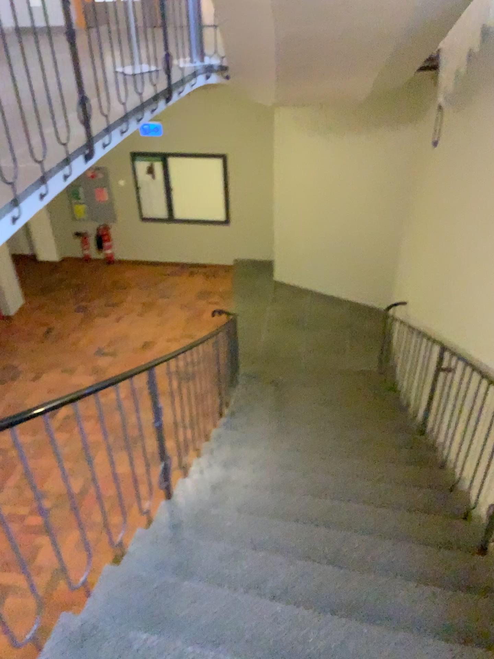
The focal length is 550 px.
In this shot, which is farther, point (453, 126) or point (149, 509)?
point (453, 126)

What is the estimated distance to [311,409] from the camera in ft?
16.0

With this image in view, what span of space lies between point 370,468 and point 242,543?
4.53 feet

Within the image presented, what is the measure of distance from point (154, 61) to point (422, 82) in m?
2.34

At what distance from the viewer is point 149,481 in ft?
8.59

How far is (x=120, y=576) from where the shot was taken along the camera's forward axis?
2199 mm

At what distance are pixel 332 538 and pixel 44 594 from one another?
1369 millimetres

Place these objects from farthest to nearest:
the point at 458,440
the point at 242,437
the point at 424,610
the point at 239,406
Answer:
the point at 239,406, the point at 242,437, the point at 458,440, the point at 424,610

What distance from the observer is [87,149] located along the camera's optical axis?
11.0 ft

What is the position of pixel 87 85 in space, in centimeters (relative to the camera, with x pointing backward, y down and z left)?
(-325, -141, 94)

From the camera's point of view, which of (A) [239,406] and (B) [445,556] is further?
(A) [239,406]

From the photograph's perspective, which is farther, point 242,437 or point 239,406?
point 239,406

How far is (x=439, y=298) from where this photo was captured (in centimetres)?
443

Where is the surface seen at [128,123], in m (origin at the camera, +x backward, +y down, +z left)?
(-3.95, -1.44, 0.85)

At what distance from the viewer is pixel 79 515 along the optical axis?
78.8 inches

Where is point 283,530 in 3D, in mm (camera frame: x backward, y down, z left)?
(-2688, 1020, -182)

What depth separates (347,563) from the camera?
2.44 m

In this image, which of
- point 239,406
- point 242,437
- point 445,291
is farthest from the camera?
point 239,406

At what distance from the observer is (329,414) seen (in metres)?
4.76

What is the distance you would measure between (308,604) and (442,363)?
232 centimetres

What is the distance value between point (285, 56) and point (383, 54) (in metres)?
0.68

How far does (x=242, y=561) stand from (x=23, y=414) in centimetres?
122

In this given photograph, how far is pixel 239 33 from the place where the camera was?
3.65 m
